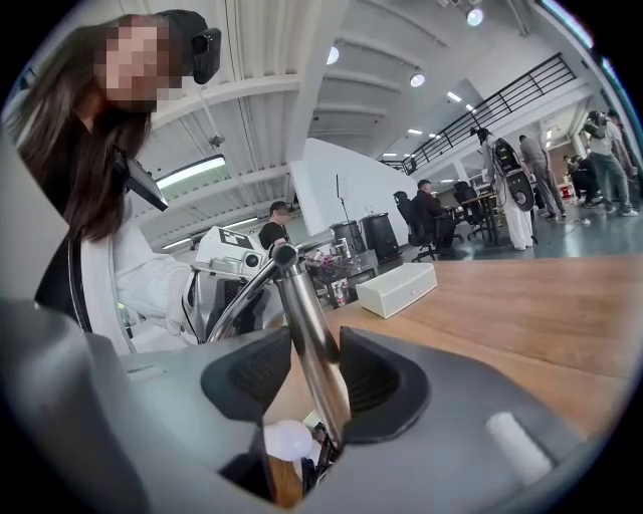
Tell me the distance between the camera and the thicker steel tube seen at 305,320. Give it in m.
0.09 m
Depth ordering question: point 266,175 in front of point 384,181 relative to the camera?
yes
Does the gap between the lens and point 248,136 exceed 0.78 m?
yes
Who is nearer to the camera, point 270,155 or point 357,164?
point 270,155
From where this photo was taken, how far away is point 306,198? Give it in m.
2.57 m
Where along the depth axis is point 453,246, counting from the camera? Give it in m.
2.37 m
how far away is point 357,164 from the thicker steel tube seen at 305,320
Give it in m.
4.33 m
